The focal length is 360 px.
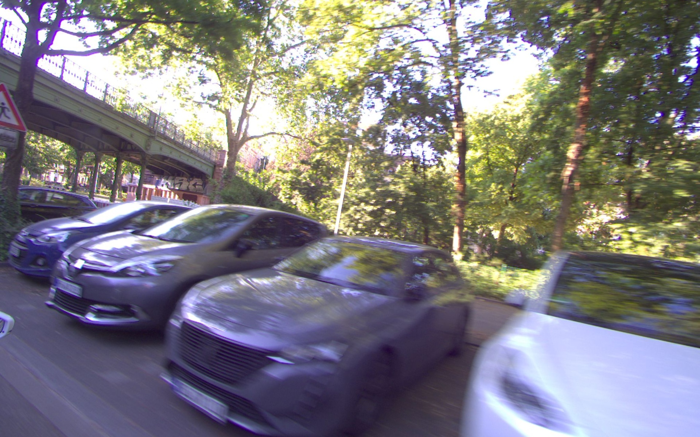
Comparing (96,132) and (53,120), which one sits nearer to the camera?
(53,120)

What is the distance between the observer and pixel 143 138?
25.5m

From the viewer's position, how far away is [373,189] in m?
14.1

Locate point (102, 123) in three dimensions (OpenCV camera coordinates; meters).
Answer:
(-14.67, -5.92, 21.24)

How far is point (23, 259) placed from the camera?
17.8ft

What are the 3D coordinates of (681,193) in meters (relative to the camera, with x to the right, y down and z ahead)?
(8.25, -0.83, 9.00)

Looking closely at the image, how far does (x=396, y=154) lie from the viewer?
15470mm

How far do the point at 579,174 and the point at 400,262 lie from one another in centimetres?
1236

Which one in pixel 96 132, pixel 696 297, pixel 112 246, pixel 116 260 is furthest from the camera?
pixel 96 132

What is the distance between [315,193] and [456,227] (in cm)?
772

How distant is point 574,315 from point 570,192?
8.95 meters

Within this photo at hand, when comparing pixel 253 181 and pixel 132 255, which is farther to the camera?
pixel 253 181

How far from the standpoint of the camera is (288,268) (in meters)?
3.89

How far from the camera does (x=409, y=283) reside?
142 inches

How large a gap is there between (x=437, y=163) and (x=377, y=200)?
16.4 feet

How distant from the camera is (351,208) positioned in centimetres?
1430

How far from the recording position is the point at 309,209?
17.6 metres

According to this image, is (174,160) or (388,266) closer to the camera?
(388,266)

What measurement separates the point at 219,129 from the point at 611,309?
24.2m

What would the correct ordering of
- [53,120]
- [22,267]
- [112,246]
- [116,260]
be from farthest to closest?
1. [53,120]
2. [22,267]
3. [112,246]
4. [116,260]

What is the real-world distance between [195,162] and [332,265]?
33.7m

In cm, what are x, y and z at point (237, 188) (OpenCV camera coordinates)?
(-685, -233, 2163)

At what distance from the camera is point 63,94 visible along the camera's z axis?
17986 mm
